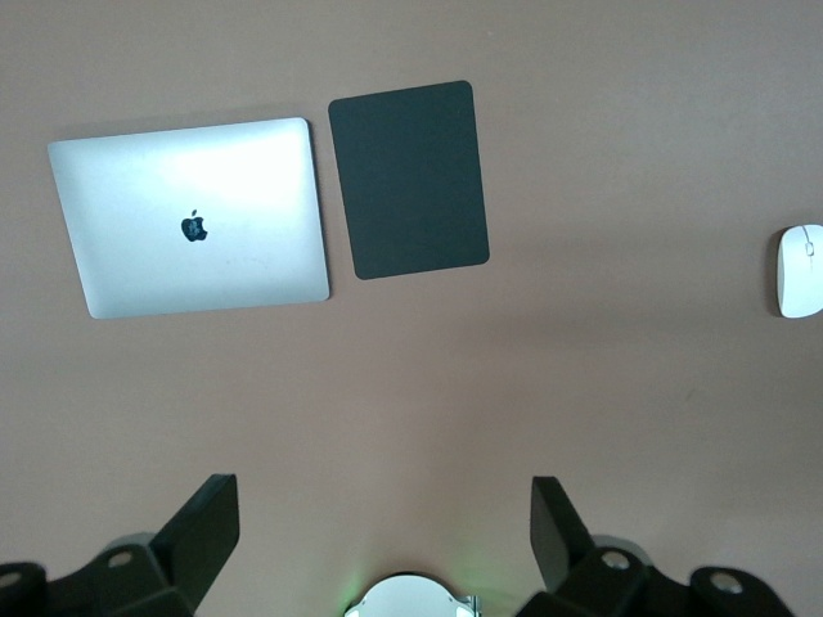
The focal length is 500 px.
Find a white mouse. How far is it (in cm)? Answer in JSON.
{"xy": [801, 243], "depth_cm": 57.5}
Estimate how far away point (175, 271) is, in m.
0.605
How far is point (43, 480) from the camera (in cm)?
68.3
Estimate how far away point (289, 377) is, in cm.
64.4
